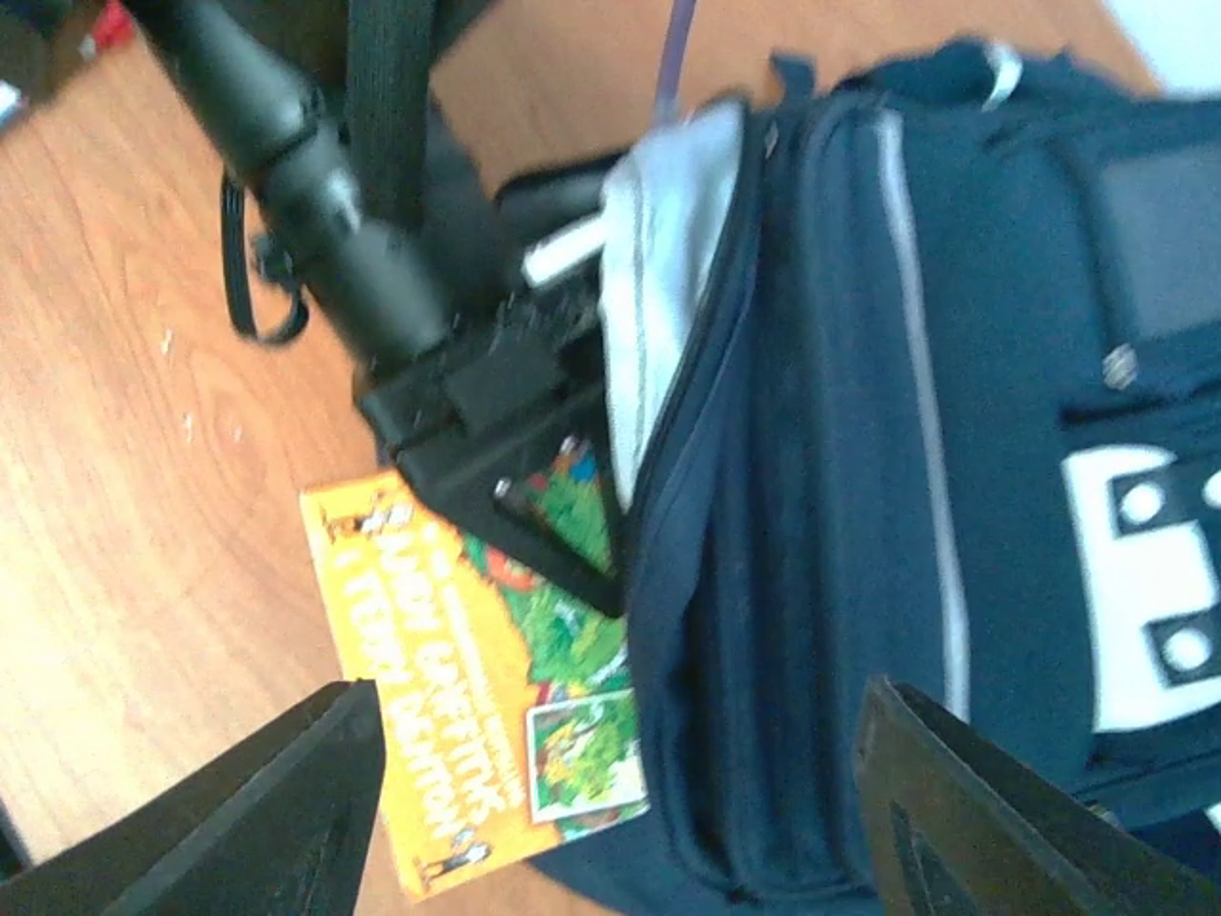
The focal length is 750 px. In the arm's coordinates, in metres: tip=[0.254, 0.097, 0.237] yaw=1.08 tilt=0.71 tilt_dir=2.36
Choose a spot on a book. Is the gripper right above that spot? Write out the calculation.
Book: pixel (498, 672)
Going straight down, the gripper lands at: (510, 668)
Offset right in the picture ≈ -0.004 m
Offset up in the picture ≈ -0.002 m
Picture right, in the arm's axes = (cos(yaw), sin(yaw)) = (cos(1.08), sin(1.08)) = (0.471, 0.882)
Picture up, in the arm's axes = (-sin(yaw), cos(yaw)) = (-0.882, 0.471)
Move = offset right × picture right + offset up × picture up = -0.004 × (0.471, 0.882) + (-0.002) × (-0.882, 0.471) = (0.000, -0.004) m
Target = tip + move = (0.254, 0.097) + (0.000, -0.004) = (0.254, 0.093) m
Length of the move = √(0.000² + (-0.004)²) = 0.004 m
Lined up (within 0.02 m)? 0.004 < 0.02, so yes
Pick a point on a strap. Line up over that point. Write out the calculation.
Strap: pixel (378, 113)
Going straight down, the gripper lands at: (510, 668)
Offset right in the picture ≈ -0.042 m
Offset up in the picture ≈ 0.118 m
Picture right, in the arm's axes = (cos(yaw), sin(yaw)) = (cos(1.08), sin(1.08)) = (0.471, 0.882)
Picture up, in the arm's axes = (-sin(yaw), cos(yaw)) = (-0.882, 0.471)
Move = offset right × picture right + offset up × picture up = -0.042 × (0.471, 0.882) + 0.118 × (-0.882, 0.471) = (-0.124, 0.019) m
Target = tip + move = (0.254, 0.097) + (-0.124, 0.019) = (0.130, 0.116) m
Length of the move = √((-0.124)² + 0.019²) = 0.125 m
Lined up before moving (within 0.02 m)? 0.125 ≥ 0.02, so no
